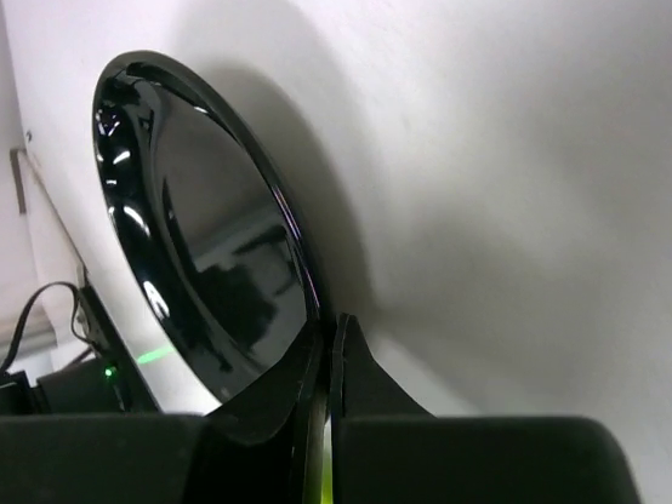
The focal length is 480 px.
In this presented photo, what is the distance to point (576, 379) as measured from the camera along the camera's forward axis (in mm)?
101

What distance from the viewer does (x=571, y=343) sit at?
0.328ft

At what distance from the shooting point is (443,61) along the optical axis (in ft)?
0.352

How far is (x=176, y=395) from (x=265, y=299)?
0.191 metres

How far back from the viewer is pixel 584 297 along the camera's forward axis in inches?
3.77

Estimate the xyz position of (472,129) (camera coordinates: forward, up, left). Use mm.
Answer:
(106, 27, -30)

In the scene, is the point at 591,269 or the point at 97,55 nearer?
the point at 591,269

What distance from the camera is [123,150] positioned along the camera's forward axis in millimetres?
218

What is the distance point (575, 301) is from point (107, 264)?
0.372m

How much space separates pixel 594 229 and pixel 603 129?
19mm

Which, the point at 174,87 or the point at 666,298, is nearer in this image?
the point at 666,298

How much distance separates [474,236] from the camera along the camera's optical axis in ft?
0.369

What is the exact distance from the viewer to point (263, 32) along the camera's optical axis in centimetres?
15.4

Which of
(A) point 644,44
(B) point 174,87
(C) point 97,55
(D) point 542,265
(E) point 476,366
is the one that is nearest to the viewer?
(A) point 644,44

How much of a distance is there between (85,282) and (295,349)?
0.423 meters

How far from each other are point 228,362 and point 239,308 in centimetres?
3.3

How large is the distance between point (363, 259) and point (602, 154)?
0.075m

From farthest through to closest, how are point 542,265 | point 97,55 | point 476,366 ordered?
point 97,55 > point 476,366 > point 542,265

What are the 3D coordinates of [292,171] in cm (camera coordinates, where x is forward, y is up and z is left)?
(16.2, 2.7, 1.4)

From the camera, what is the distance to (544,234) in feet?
0.325

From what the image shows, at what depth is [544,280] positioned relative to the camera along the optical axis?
10.2cm

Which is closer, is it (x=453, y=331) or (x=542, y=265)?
(x=542, y=265)

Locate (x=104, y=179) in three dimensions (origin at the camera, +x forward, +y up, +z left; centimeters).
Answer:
(23.1, 3.4, 11.0)
